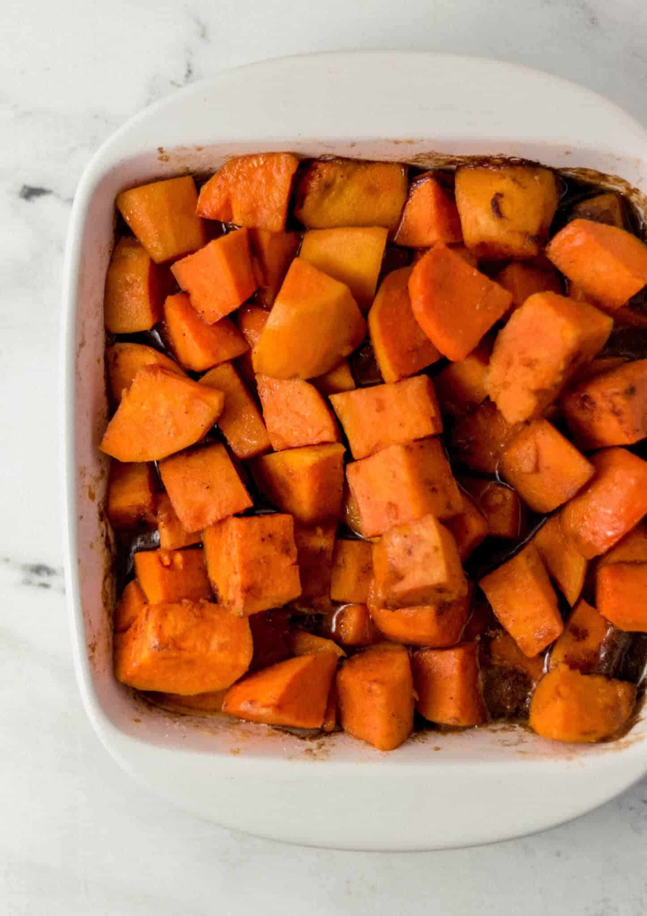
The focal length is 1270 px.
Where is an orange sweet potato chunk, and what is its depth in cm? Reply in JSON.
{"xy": [184, 649], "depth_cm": 42.6}
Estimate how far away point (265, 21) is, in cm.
47.9
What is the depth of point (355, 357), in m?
0.450
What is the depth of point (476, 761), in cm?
41.9
